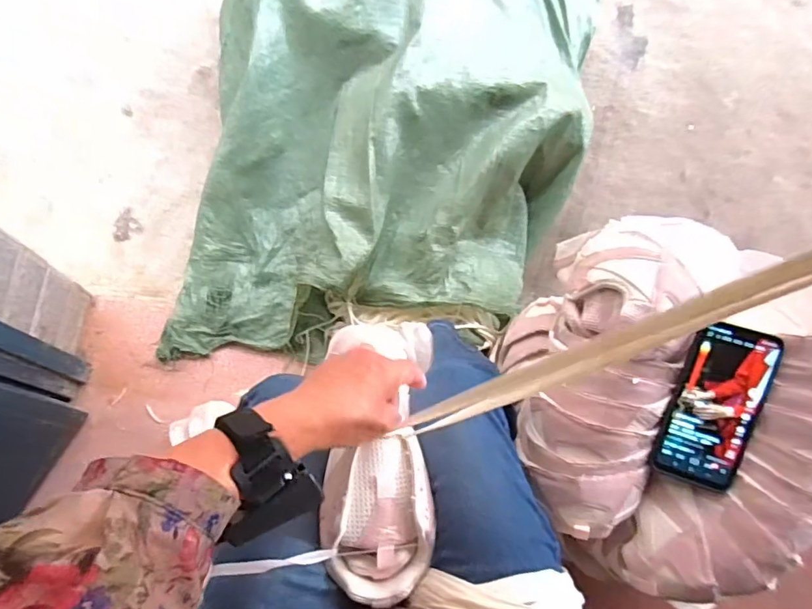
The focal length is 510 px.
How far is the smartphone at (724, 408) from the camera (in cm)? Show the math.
Edge pixels: (747, 329), (687, 482)
Real size parallel to the image plane ≈ 16.8 cm
Size in pixels = sqrt((747 - 687)^2 + (482 - 329)^2) = 164 px
Distance from the camera = focal length * real size / size in pixels = 510 * 16.8 / 164 = 52.2 cm
